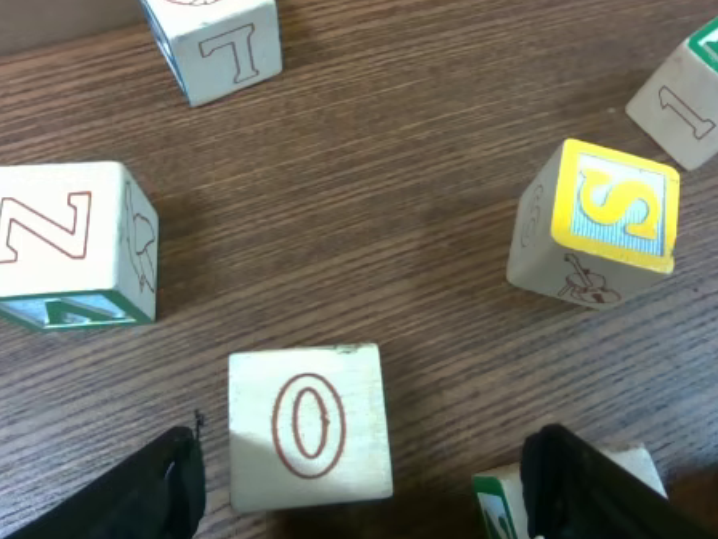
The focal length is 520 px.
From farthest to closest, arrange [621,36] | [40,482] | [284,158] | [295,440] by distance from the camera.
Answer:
[621,36]
[284,158]
[40,482]
[295,440]

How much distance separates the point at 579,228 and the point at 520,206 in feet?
0.116

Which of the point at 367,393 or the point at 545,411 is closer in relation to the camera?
the point at 367,393

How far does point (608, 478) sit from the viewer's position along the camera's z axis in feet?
0.230

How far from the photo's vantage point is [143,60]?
165 millimetres

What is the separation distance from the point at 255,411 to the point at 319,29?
130 millimetres

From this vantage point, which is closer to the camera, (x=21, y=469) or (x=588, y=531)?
(x=588, y=531)

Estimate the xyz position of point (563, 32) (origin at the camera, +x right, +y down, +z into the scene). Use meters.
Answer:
(0.072, -0.084, 0.181)

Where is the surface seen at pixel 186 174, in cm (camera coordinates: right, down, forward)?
(-5.0, -2.8, 15.3)

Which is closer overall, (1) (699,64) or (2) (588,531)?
(2) (588,531)

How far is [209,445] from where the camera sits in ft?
0.420

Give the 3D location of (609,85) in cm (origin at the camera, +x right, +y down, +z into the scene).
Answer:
(8.5, -6.2, 17.4)

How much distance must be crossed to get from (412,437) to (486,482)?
22mm

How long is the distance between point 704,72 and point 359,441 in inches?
5.28

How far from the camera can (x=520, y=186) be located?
159 mm

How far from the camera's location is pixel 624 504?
6.4 cm

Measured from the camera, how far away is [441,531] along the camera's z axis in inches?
4.89

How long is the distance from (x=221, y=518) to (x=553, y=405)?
0.088 meters

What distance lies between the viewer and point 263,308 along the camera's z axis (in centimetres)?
14.1

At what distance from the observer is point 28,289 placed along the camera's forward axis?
107mm

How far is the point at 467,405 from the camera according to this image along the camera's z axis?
0.135m

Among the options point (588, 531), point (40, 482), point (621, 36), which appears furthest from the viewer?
point (621, 36)

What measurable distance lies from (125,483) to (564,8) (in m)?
0.199
